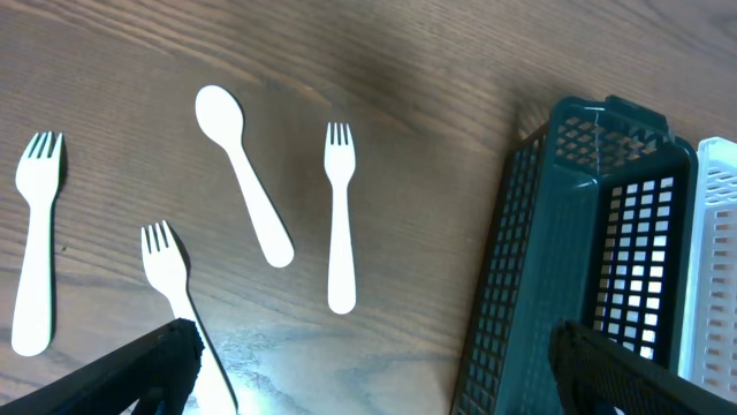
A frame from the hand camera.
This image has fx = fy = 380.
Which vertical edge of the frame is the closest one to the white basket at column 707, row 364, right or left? Right.
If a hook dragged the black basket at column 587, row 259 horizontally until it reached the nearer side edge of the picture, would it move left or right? Right.
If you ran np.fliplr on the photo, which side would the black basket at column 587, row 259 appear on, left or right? Left.
